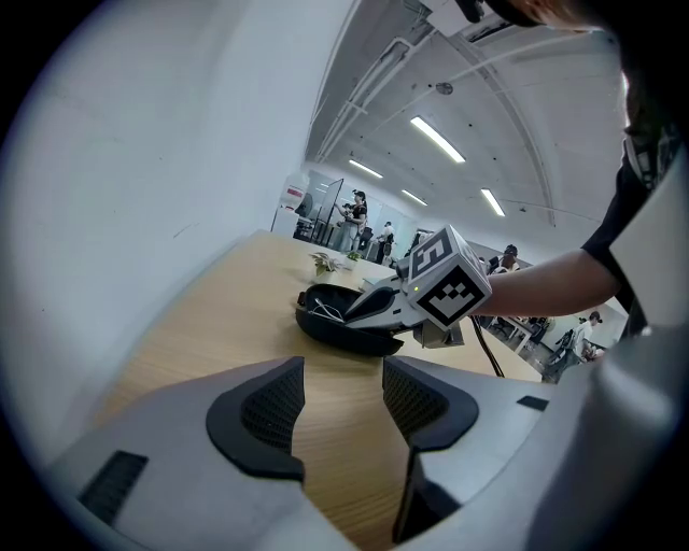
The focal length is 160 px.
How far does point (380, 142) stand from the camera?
3.630m

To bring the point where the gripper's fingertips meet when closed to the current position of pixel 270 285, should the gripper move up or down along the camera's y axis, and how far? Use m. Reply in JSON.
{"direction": "up", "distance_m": 0.033}

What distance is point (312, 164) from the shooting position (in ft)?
15.558

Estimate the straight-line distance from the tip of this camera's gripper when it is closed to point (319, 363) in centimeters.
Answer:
10.7

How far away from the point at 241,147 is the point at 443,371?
643 millimetres

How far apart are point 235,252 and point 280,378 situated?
1.448 feet

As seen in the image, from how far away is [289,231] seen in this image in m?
2.158

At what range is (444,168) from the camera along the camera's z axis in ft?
12.019

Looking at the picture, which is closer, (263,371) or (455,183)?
(263,371)

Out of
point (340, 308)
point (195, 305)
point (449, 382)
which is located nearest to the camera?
point (449, 382)

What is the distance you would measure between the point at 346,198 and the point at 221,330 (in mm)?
5563

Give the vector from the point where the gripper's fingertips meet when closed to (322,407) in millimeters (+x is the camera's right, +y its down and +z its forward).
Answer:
(-30, 80, 27)

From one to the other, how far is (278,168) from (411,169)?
16.041 feet

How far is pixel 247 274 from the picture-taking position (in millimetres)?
320

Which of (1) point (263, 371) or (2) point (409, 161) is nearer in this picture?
(1) point (263, 371)

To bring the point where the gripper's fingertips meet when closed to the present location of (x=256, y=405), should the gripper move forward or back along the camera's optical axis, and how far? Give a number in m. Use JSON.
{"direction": "back", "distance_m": 0.051}

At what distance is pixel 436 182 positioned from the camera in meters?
4.460

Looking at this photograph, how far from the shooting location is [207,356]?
0.131m

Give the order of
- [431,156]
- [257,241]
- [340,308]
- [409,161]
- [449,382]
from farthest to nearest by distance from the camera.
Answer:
[409,161] > [431,156] > [257,241] > [340,308] > [449,382]

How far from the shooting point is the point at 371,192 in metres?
5.157

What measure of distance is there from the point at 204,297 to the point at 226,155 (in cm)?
36.6

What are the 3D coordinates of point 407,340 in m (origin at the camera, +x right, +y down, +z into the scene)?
(0.131, 0.136, 0.313)

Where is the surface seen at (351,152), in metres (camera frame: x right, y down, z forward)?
(0.225, -3.985, 4.479)

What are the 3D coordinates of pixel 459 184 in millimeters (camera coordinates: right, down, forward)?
(3537, -2825, 4006)

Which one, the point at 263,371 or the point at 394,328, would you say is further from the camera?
the point at 394,328

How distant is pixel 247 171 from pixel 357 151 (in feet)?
17.294

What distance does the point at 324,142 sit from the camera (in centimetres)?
350.5
